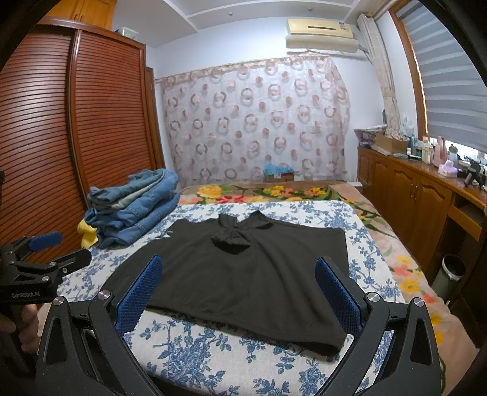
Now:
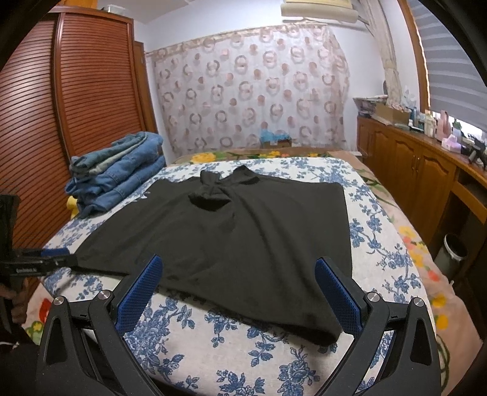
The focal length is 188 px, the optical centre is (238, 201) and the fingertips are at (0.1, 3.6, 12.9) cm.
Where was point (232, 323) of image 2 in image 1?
[261, 344]
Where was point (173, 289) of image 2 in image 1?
[209, 320]
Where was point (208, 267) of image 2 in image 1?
[237, 302]
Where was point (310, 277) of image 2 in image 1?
[319, 309]
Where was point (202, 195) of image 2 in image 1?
[226, 240]
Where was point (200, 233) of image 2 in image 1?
[226, 273]
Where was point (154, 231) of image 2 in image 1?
[184, 270]
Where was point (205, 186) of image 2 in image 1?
[225, 230]
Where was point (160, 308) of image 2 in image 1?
[199, 336]
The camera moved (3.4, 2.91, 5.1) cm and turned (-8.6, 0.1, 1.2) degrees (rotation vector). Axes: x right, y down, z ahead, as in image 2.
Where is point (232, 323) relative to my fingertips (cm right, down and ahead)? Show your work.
Same point in image 1: (261, 344)
Lens distortion: too large to triangulate
Estimated depth ≈ 13.9 cm
Right of the camera ≈ -0.5 cm
Down from the camera ≈ 10.6 cm
Offset = (right, down, depth) - fingertips = (-0.5, 10.6, 13.9) - (0.1, 3.6, 12.9) = (-0.6, 7.0, 1.0) cm
Is that point where the fingertips would close? no
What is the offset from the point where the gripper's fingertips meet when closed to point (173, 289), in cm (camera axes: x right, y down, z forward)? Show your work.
Same point in image 1: (209, 320)
Lens distortion: too large to triangulate
Estimated depth ≈ 17.6 cm
Right of the camera ≈ -7.0 cm
Down from the camera ≈ 9.3 cm
Offset = (right, down, depth) - fingertips = (-7.0, 9.3, 17.6) - (0.1, 3.6, 12.9) = (-7.1, 5.7, 4.7) cm
Is that point where the fingertips would close? no
